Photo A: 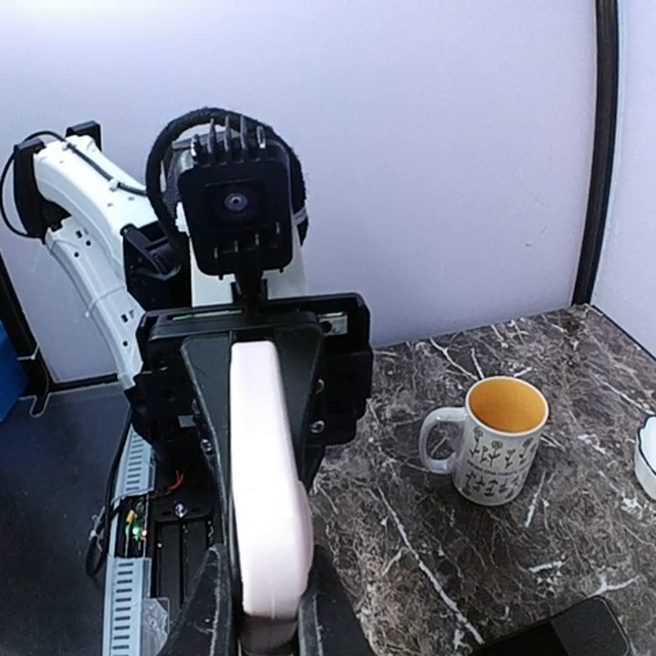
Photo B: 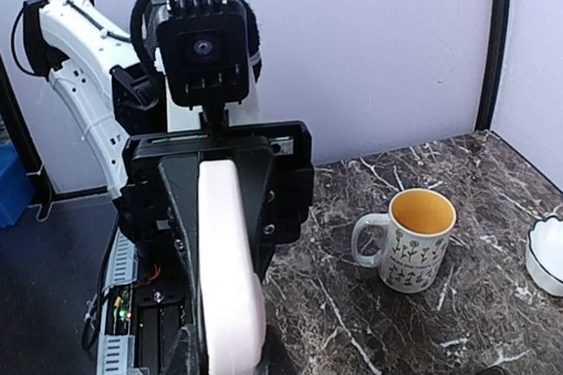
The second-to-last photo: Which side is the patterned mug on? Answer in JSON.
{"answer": "right"}

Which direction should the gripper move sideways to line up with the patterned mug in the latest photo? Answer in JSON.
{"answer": "right"}

